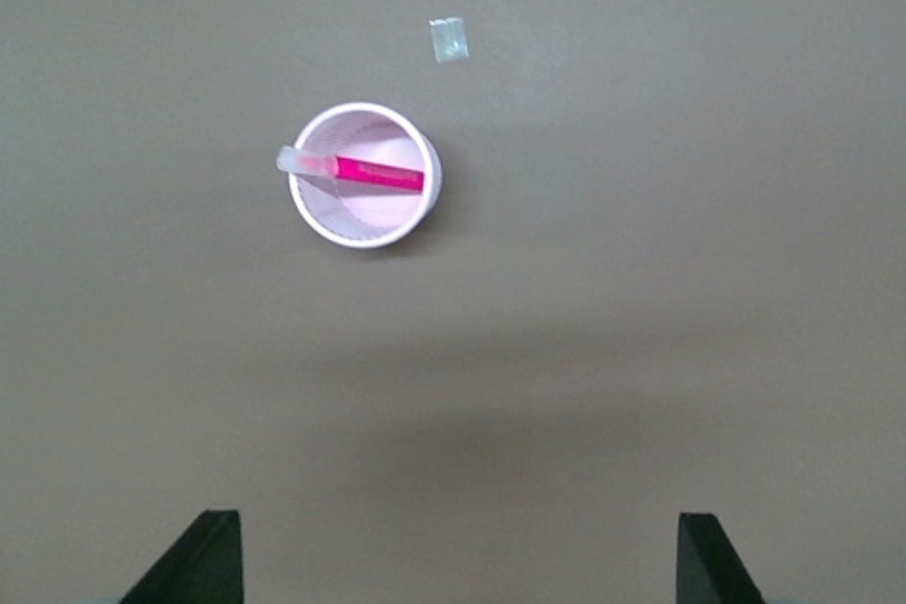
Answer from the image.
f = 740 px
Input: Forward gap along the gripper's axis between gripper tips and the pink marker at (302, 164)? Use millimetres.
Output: approximately 299 millimetres
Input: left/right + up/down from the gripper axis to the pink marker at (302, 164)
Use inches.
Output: 4.6 inches to the left, 3.5 inches up
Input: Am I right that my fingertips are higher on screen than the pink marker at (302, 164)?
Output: no
